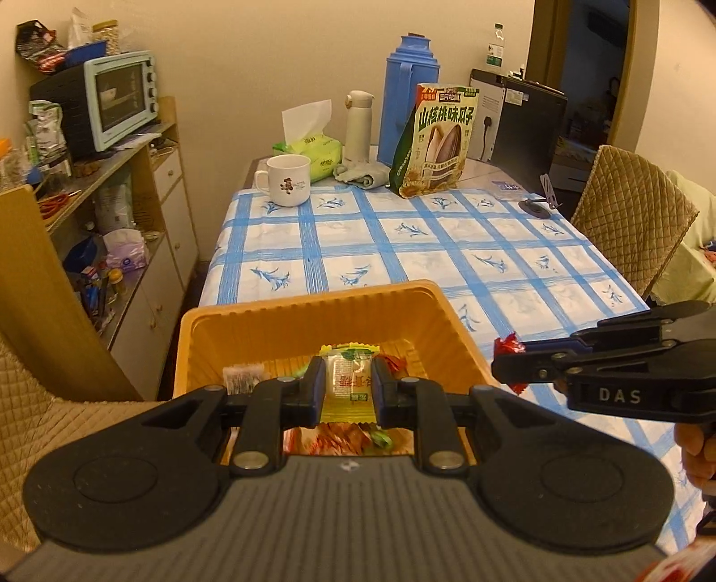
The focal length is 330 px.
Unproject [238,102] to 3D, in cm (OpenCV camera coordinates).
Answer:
(-43.4, -70.7, 112.4)

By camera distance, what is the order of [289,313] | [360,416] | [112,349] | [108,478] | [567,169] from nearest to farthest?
[108,478]
[360,416]
[289,313]
[112,349]
[567,169]

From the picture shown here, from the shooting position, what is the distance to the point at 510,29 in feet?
3.147

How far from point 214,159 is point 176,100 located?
313 mm

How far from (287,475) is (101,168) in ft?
3.217

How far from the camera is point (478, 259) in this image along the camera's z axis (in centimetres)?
52.2

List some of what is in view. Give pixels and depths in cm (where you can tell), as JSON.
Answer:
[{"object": "tissue pack", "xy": [309, 148]}, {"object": "toaster oven", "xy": [117, 99], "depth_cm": 77.6}, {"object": "blue thermos", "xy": [410, 99]}, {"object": "orange tray", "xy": [313, 314], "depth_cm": 33.4}, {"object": "sunflower seed bag", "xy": [441, 143], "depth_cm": 63.2}, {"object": "white mug", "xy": [289, 179], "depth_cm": 57.5}]

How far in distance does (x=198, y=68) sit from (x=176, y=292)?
0.886 m

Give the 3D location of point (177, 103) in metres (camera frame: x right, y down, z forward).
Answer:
(-0.687, -0.717, 1.069)

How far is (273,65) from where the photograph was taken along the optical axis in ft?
3.433

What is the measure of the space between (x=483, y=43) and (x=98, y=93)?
138.4cm

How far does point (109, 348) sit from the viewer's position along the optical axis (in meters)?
0.680

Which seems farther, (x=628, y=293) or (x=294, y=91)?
(x=294, y=91)

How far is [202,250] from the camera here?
1.501 meters

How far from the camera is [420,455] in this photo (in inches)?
2.42

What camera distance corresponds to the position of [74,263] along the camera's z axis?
765 mm

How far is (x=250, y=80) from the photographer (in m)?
1.073

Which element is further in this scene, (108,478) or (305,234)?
(305,234)
